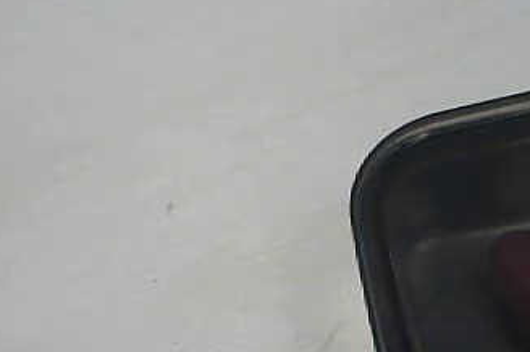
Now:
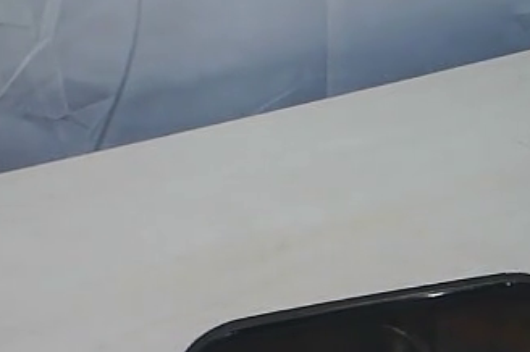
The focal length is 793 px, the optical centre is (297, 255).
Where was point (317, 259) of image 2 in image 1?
[525, 11]
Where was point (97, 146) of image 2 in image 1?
out of view
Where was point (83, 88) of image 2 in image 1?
out of view
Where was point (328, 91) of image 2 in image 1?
out of view
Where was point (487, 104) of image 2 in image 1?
out of view
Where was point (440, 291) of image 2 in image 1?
out of view
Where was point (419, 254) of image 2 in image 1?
out of view
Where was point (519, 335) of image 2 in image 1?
out of view
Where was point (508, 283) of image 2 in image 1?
out of view
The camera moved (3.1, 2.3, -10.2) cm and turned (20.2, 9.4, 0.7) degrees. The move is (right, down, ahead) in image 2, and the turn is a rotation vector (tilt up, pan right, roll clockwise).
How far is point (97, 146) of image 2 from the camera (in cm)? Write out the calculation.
Match in image 1: out of view, so can't triangulate
Estimated depth ≈ 70.1 cm
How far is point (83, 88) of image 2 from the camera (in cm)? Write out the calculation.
Match in image 1: out of view, so can't triangulate
Estimated depth ≈ 66.2 cm
